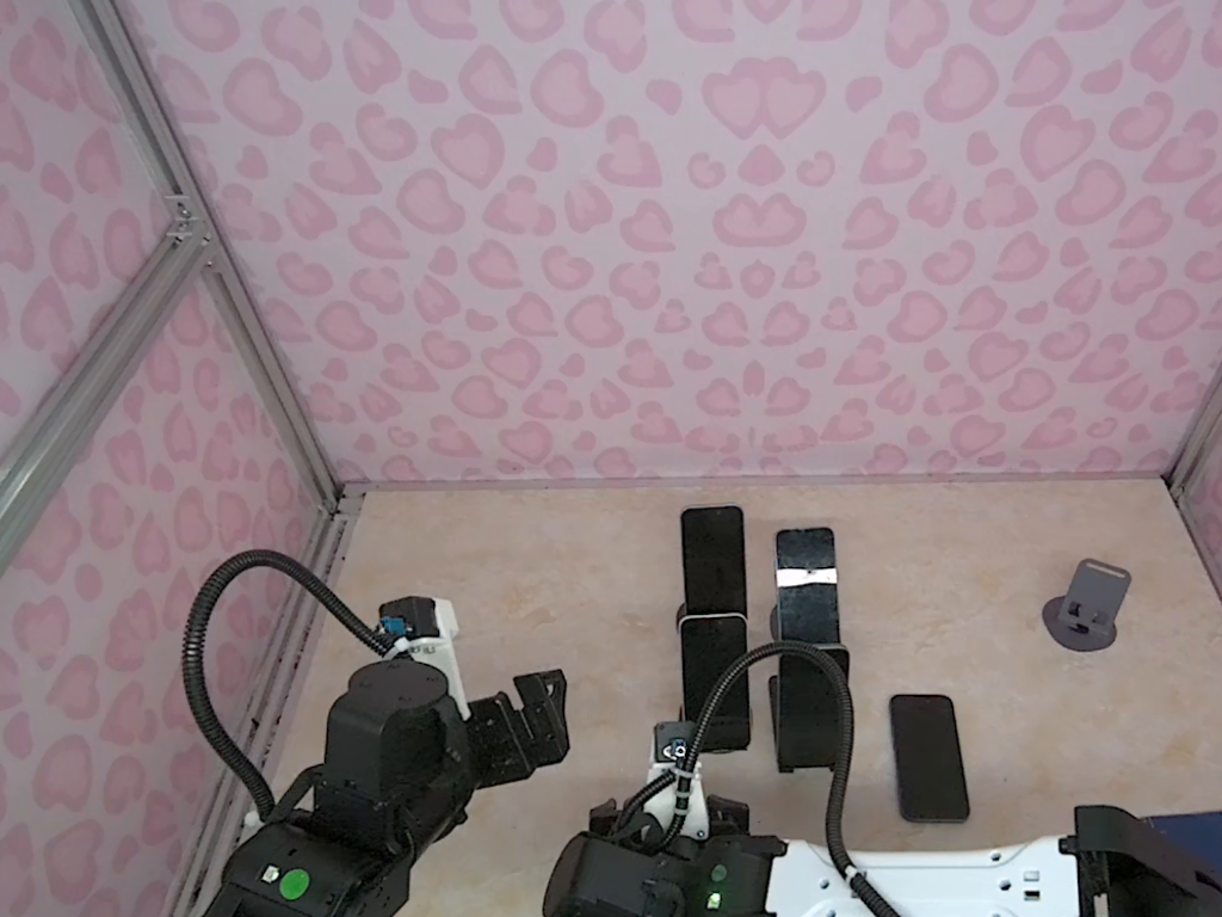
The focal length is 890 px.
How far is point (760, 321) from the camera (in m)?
1.077
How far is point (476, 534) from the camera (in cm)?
119.3
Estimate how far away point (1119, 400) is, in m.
1.175
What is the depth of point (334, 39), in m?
0.838
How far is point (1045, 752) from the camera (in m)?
0.980
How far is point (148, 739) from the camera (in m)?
0.892
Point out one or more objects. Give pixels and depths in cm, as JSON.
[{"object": "diagonal aluminium frame bar", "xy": [177, 253], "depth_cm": 89.2}]
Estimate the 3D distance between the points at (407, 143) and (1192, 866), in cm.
92.2
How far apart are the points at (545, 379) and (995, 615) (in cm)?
63.2
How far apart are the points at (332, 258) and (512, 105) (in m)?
0.274
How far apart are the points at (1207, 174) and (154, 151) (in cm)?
106.7
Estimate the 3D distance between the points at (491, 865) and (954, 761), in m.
0.492
